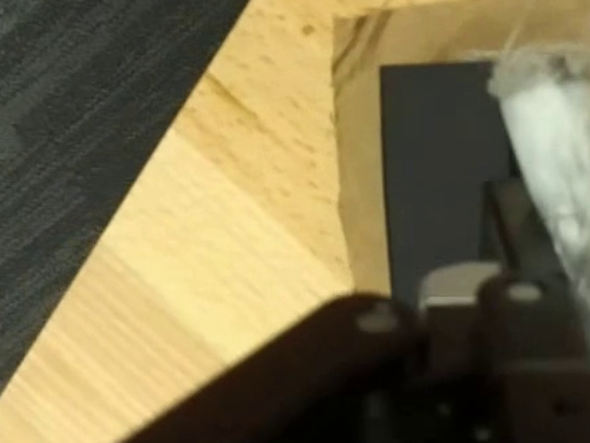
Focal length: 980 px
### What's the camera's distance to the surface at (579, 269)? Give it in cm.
14.1 cm.

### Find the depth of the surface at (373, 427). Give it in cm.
11.7 cm.

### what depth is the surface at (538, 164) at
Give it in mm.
141 mm.

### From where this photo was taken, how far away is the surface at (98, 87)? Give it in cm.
144.1 cm.

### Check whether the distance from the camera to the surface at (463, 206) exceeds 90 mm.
Yes.

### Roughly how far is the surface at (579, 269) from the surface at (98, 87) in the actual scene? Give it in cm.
135.3 cm.

